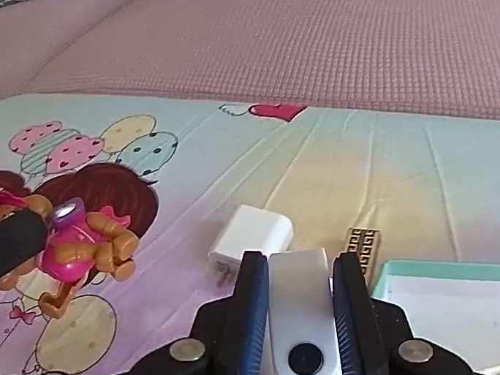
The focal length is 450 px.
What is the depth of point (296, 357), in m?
0.110
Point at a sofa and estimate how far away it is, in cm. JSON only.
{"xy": [360, 26], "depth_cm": 54.8}
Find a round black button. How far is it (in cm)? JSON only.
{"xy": [306, 361], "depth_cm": 11.0}
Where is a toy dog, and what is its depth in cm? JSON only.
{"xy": [82, 237], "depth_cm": 17.2}
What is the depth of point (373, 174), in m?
0.337
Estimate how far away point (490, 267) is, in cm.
22.6
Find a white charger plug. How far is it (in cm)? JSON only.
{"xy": [249, 233], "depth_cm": 28.3}
